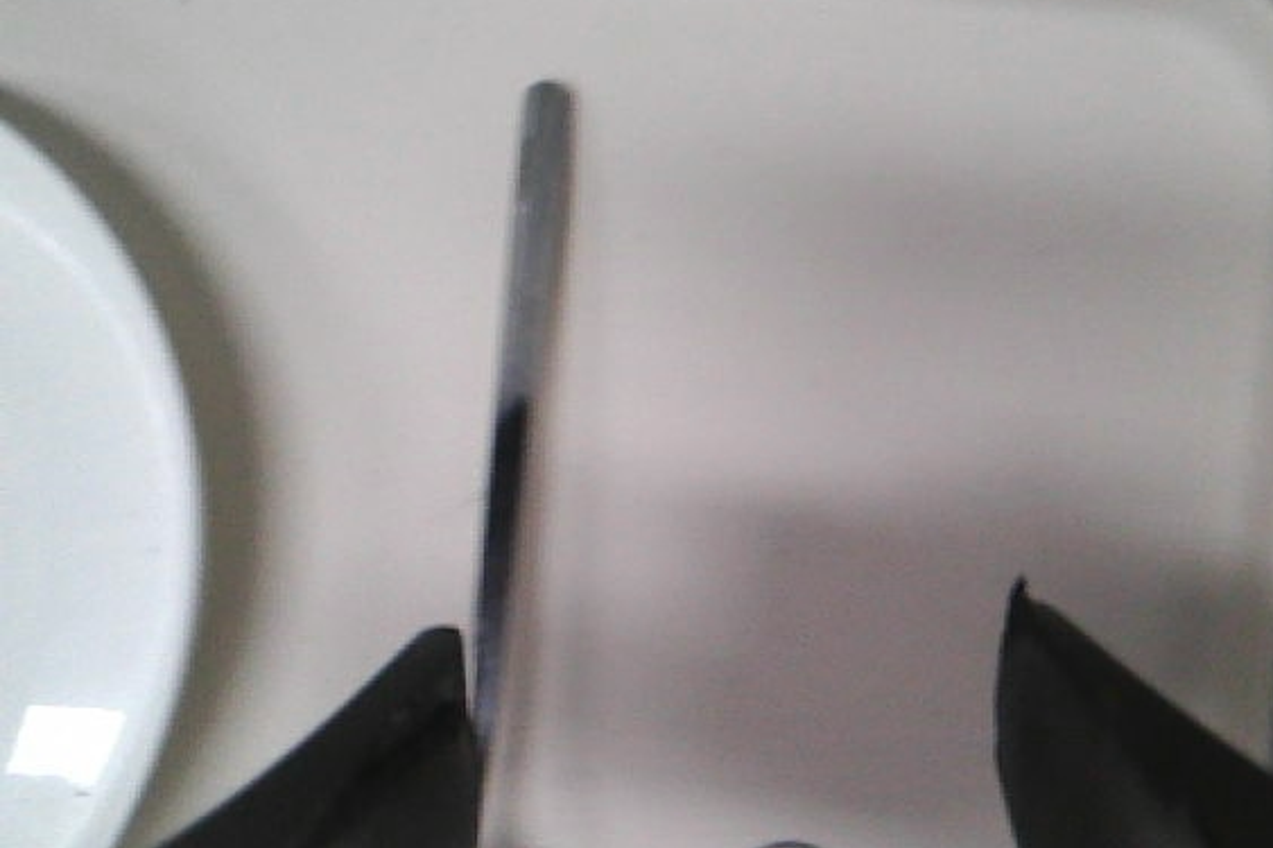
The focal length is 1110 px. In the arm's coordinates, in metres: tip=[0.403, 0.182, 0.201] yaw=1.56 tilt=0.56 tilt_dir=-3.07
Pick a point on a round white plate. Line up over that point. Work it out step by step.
Round white plate: pixel (98, 453)
Where the gripper would land: (766, 664)
Gap right in the picture ~ -0.114 m
Gap up in the picture ~ 0.039 m
Picture right, in the arm's axes = (cos(yaw), sin(yaw)) = (cos(1.56), sin(1.56)) = (0.011, 1.000)
Picture up, in the arm's axes = (-sin(yaw), cos(yaw)) = (-1.000, 0.011)
Move = gap right * picture right + gap up * picture up = -0.114 * (0.011, 1.000) + 0.039 * (-1.000, 0.011) = (-0.040, -0.114) m
Target = tip + move = (0.403, 0.182) + (-0.040, -0.114) = (0.363, 0.068) m
Distance to move = sqrt((-0.040)**2 + (-0.114)**2) = 0.121 m
Lined up to begin with (within 0.02 m)? 0.121 >= 0.02, so no
